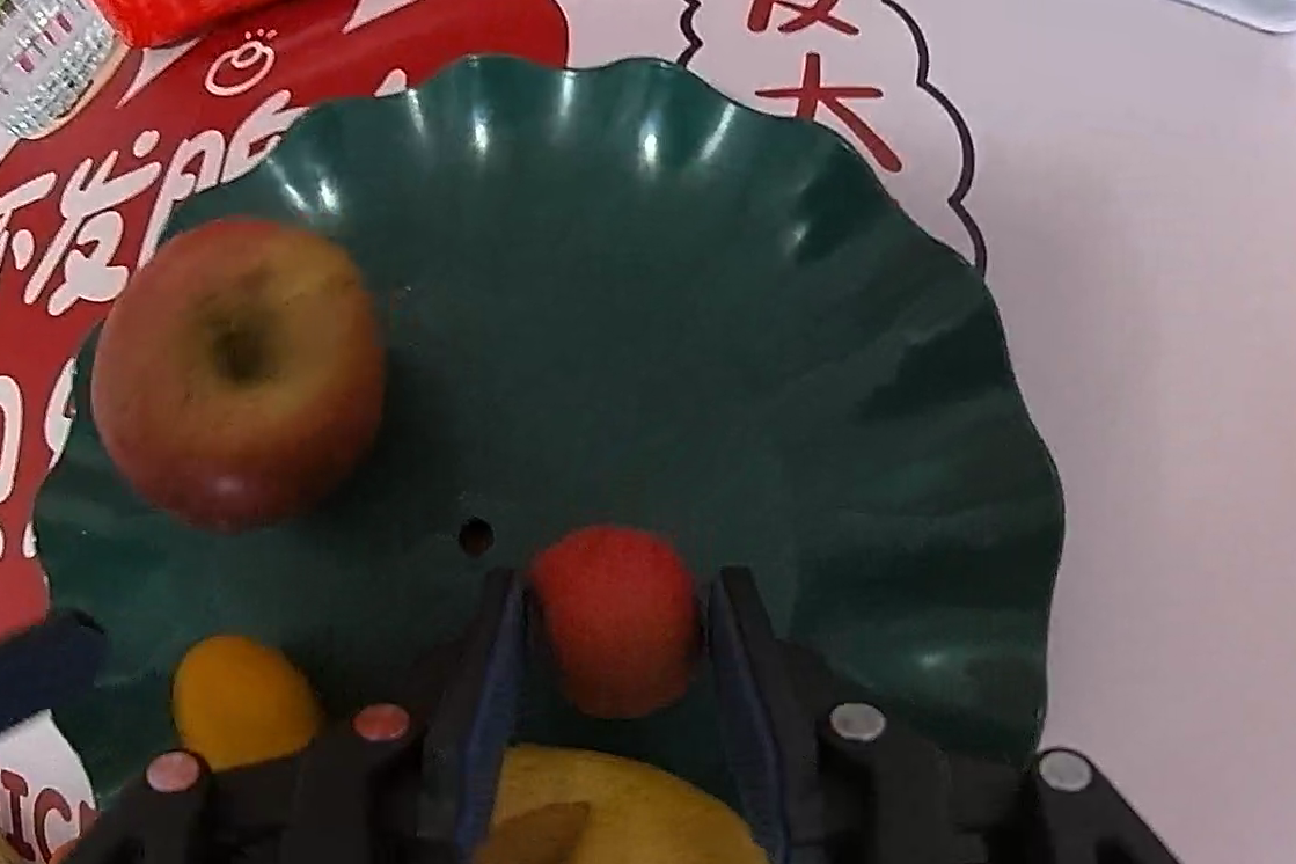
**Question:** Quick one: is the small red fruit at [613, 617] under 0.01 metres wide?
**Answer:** no

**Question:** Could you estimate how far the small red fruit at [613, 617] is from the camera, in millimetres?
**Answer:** approximately 113 millimetres

